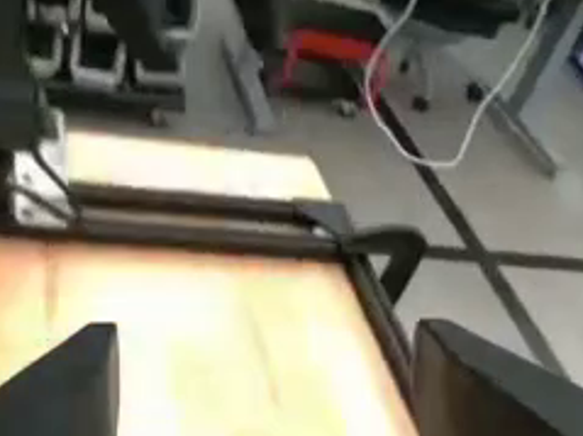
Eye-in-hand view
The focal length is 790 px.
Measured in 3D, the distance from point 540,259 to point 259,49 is 2.4 meters.
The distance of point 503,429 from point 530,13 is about 3.4 meters.
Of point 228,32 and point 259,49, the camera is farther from point 228,32.
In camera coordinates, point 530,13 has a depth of 3.3 meters.
